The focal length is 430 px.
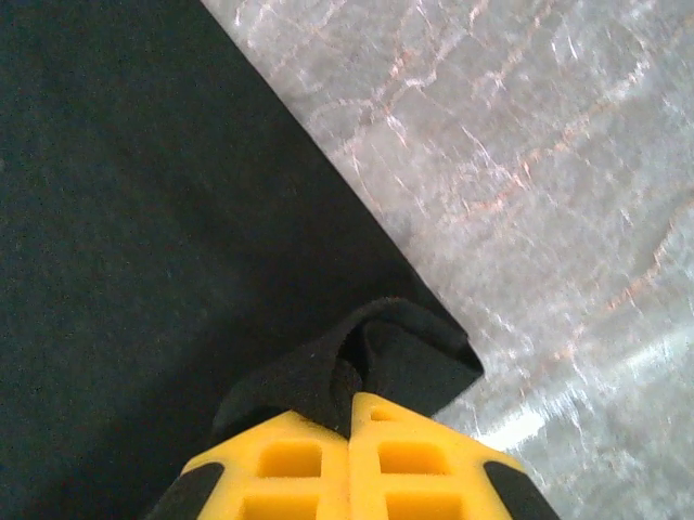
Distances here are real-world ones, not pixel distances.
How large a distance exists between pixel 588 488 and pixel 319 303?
0.426 ft

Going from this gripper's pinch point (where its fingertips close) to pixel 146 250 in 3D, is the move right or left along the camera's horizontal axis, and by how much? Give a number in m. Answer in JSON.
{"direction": "left", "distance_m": 0.084}

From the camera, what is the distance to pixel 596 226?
0.16 m

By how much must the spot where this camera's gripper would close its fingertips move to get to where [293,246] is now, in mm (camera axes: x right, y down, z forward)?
(-23, -39, 75)

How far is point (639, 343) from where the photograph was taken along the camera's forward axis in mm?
163

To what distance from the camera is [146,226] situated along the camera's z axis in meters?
0.17

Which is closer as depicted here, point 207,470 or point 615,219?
point 207,470

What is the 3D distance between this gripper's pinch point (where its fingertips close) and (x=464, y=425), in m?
0.09

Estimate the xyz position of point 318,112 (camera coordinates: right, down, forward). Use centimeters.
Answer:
(-1.3, -5.6, 16.5)

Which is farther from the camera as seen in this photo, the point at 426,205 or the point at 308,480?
the point at 426,205

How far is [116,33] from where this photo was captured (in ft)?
0.55

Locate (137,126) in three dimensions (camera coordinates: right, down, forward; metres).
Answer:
(-0.086, -0.052, 0.169)

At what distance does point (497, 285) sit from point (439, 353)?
35 millimetres

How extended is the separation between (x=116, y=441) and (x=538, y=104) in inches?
8.60

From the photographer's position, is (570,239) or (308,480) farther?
(570,239)

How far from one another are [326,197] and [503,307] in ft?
0.27

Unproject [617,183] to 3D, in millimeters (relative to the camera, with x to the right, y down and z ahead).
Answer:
(102, -28, 161)

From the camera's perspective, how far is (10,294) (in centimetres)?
17.5

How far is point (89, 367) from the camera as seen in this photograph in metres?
0.18

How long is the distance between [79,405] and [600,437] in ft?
0.70

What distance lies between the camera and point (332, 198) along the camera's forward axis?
167 mm

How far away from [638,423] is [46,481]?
0.804 ft

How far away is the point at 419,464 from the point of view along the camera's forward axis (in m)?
0.07

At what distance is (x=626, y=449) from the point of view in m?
0.17

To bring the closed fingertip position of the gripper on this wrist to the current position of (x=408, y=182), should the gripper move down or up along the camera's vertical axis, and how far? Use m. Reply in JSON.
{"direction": "up", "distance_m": 0.064}
